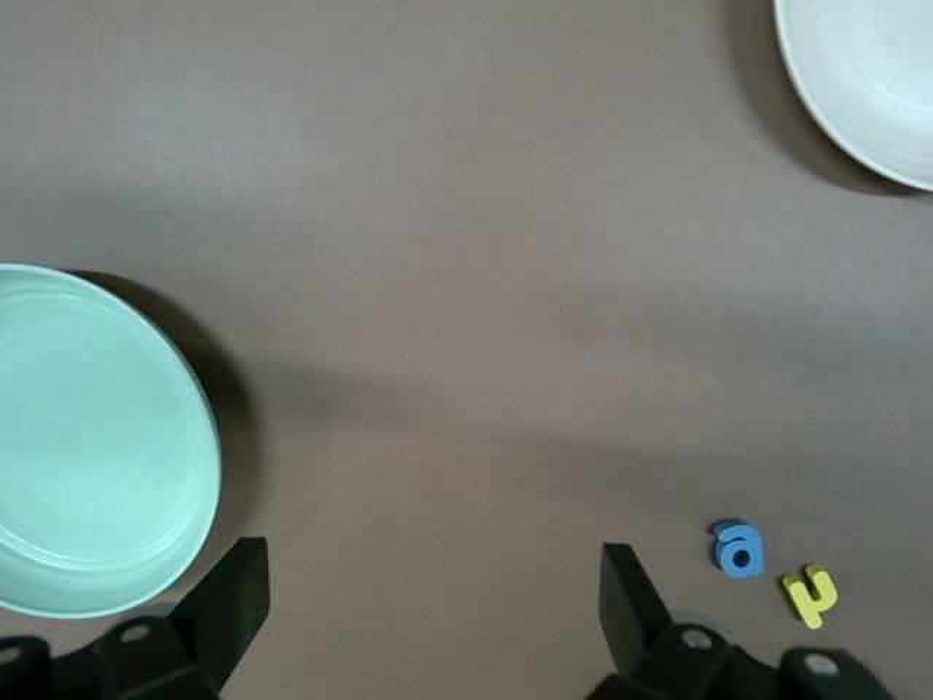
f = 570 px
How far is the blue plate seen at (108, 430) from the end effector fingertips, in cm? Round it.

Something like 25 cm.

